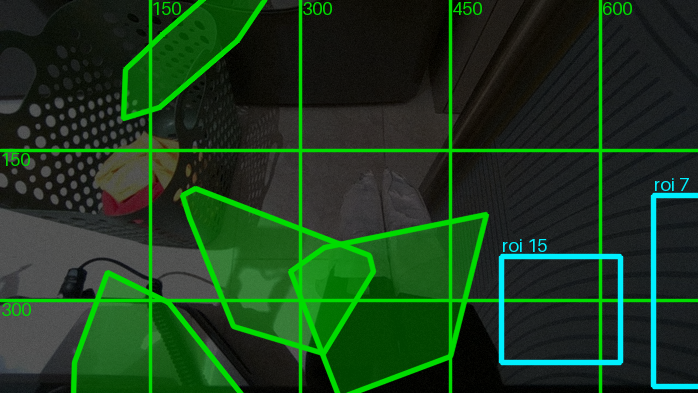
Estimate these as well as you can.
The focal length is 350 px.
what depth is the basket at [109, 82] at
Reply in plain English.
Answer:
Relative to the camera, the basket at [109, 82] sits at a depth of 700 mm.
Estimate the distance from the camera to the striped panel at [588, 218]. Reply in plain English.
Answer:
The image puts the striped panel at [588, 218] at a depth of 228 mm.
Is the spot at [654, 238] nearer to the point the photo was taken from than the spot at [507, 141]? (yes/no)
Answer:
Yes
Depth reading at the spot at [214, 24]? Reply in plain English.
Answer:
The camera's distance to the spot at [214, 24] comes out to 582 mm.
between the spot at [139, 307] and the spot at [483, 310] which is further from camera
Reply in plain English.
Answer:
Checking the spot at [139, 307] against the spot at [483, 310], the farther from the camera turns out to be the spot at [139, 307].
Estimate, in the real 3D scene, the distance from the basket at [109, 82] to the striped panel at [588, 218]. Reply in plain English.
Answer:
The distance from the basket at [109, 82] to the striped panel at [588, 218] is 831 mm.
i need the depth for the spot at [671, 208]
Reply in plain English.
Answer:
Seen from the camera, the spot at [671, 208] lies at a depth of 170 mm.
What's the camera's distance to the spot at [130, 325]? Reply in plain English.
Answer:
In this image, the depth of the spot at [130, 325] is roughly 470 mm.
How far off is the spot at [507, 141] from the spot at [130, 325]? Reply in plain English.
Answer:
Taking depth into account, the spot at [130, 325] and the spot at [507, 141] are 522 mm apart.
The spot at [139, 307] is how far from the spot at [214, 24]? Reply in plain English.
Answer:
The estimated distance from the spot at [139, 307] to the spot at [214, 24] is 455 mm.
